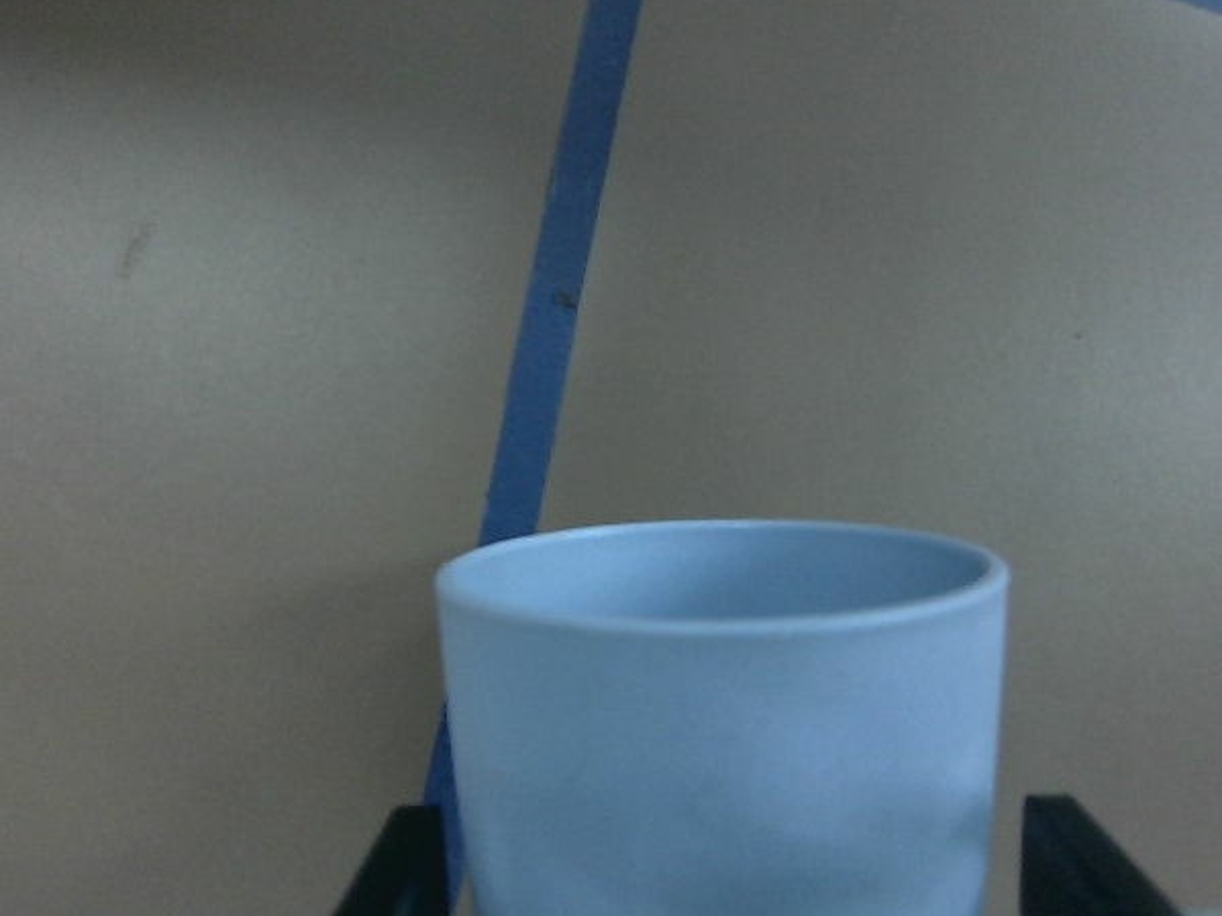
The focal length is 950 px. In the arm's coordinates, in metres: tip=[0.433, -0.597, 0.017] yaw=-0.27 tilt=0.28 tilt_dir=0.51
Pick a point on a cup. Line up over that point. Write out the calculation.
Cup: pixel (727, 745)
Where the gripper would land: (727, 823)
Error right in the image ~ -0.012 m
Error up in the image ~ 0.022 m
Image right, in the arm's axes = (cos(yaw), sin(yaw)) = (cos(-0.27), sin(-0.27)) = (0.964, -0.267)
Image up, in the arm's axes = (-sin(yaw), cos(yaw)) = (0.267, 0.964)
Move = error right * image right + error up * image up = -0.012 * (0.964, -0.267) + 0.022 * (0.267, 0.964) = (-0.006, 0.024) m
Goal = tip + move = (0.433, -0.597) + (-0.006, 0.024) = (0.427, -0.573) m
Distance to move = sqrt((-0.006)**2 + 0.024**2) = 0.025 m
Already lined up (within 0.02 m)? 0.025 >= 0.02, so no
